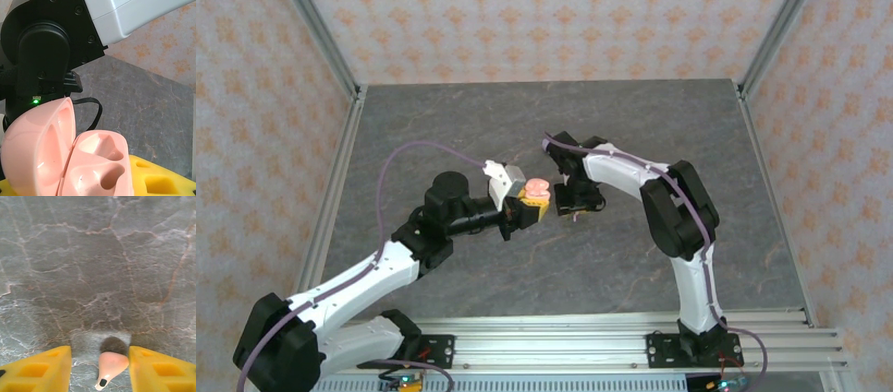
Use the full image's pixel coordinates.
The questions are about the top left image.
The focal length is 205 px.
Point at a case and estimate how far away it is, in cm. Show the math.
Position in the image: (85, 174)
Opposite edges: (0, 156), (128, 156)
Apparent span = 128 - 0 = 128 px
Real span ≈ 4.2 cm
Depth = focal length * real span / apparent span = 205 * 4.2 / 128 = 6.7 cm
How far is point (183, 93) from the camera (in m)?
0.61
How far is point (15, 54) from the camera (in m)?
0.14
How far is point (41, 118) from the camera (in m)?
0.06
